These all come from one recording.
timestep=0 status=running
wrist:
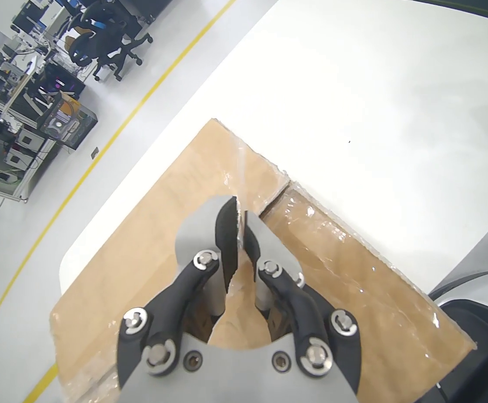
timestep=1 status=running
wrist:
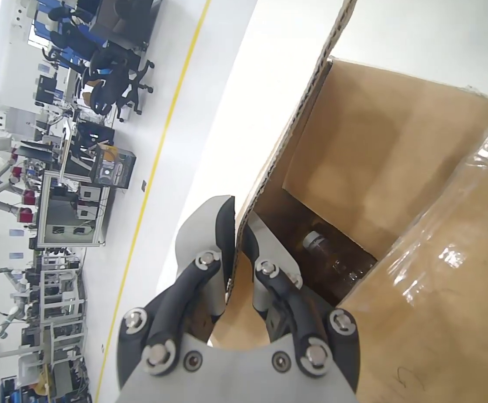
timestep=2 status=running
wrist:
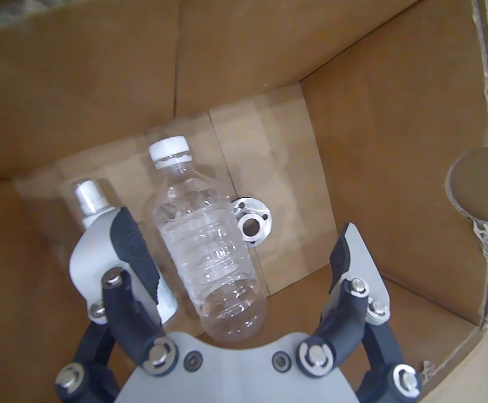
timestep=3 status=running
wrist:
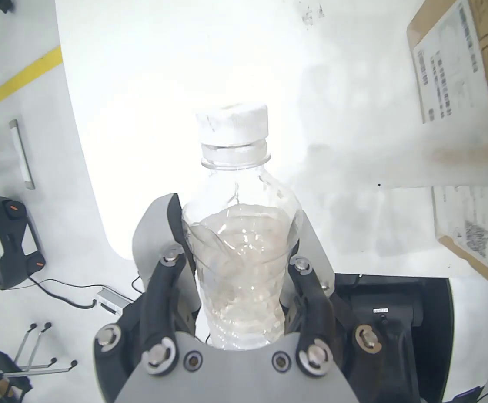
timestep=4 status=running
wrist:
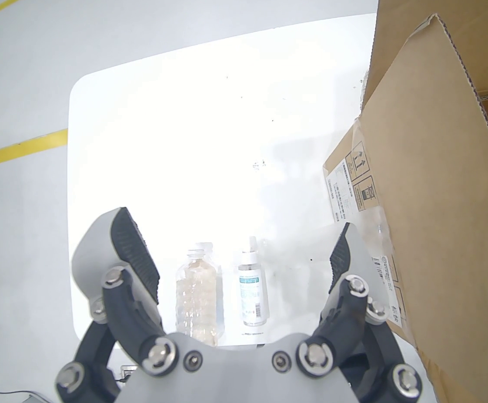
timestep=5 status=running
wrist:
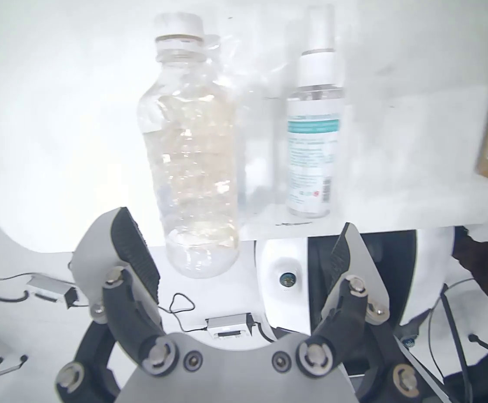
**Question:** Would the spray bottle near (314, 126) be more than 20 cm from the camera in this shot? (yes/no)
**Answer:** No

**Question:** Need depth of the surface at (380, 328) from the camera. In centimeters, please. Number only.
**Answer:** 8

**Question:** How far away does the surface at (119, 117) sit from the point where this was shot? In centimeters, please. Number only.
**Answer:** 18

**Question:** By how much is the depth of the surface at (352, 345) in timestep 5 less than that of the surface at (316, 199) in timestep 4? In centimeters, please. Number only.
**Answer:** 30

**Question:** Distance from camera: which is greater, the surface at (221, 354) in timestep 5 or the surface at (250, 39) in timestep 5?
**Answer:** surface at (250, 39) in timestep 5

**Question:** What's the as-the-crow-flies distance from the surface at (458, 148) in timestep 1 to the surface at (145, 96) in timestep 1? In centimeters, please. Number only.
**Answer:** 311

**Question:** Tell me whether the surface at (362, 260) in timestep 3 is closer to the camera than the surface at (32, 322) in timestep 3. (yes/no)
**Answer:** Yes

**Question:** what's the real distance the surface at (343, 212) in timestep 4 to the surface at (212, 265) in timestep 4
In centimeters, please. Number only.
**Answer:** 23

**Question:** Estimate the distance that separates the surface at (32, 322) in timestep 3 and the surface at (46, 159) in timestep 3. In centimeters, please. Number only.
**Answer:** 179

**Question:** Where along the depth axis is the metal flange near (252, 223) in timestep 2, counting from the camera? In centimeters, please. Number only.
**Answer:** 22

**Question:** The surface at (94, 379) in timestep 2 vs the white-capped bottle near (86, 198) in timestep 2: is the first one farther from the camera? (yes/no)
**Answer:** No

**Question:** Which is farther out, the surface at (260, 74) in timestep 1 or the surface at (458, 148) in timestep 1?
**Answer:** surface at (260, 74) in timestep 1

